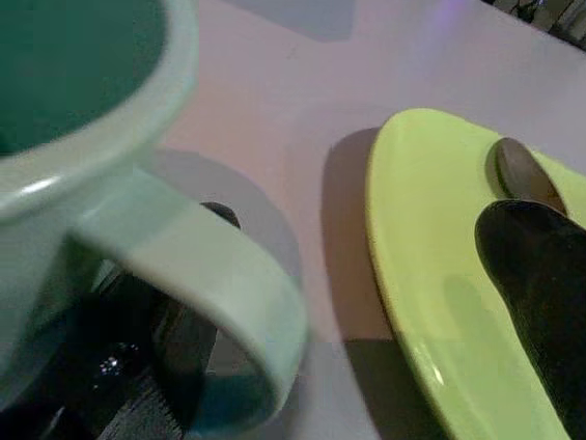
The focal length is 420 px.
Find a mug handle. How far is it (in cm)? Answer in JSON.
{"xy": [156, 231], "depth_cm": 6.4}
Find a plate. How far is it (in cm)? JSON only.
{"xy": [429, 188], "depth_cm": 18.6}
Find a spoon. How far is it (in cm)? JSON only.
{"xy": [524, 180], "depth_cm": 22.5}
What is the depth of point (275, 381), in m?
0.067
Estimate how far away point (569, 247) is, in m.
0.076
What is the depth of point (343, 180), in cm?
18.4
